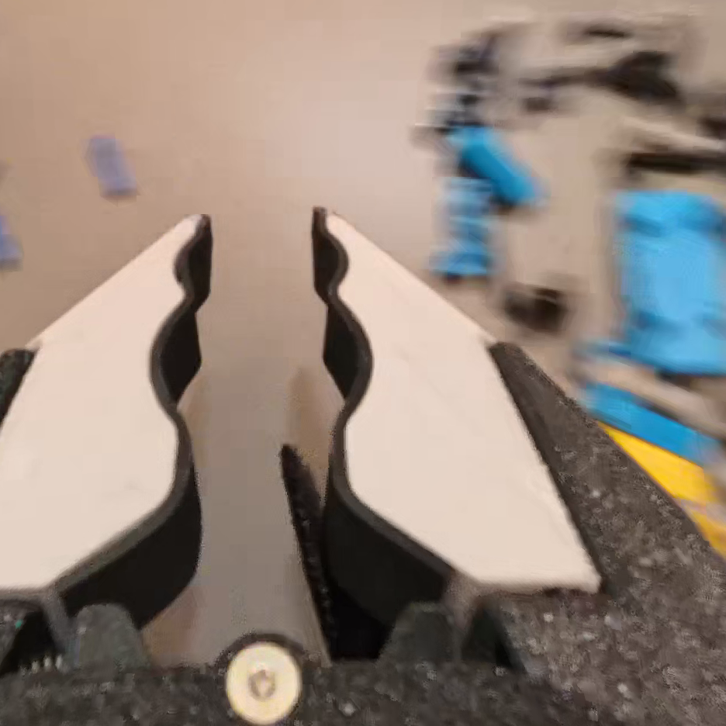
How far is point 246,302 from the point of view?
196mm

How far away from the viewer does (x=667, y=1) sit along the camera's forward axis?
22.4 cm

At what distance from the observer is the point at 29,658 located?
0.060 m

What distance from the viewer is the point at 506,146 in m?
0.211

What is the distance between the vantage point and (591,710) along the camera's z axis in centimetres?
5.7

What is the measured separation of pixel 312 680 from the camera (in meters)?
0.056

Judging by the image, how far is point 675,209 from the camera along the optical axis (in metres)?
0.201

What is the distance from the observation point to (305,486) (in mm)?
187

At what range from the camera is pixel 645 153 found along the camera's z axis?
210 millimetres
